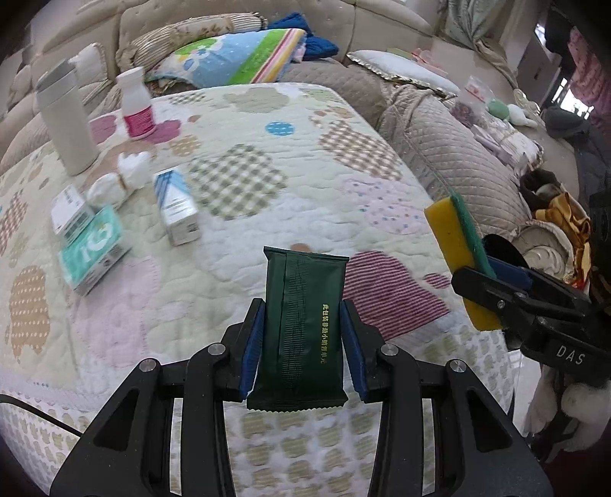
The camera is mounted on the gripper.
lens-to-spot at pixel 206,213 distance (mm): 208
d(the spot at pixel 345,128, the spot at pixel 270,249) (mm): 292
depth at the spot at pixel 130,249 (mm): 174
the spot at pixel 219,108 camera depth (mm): 319
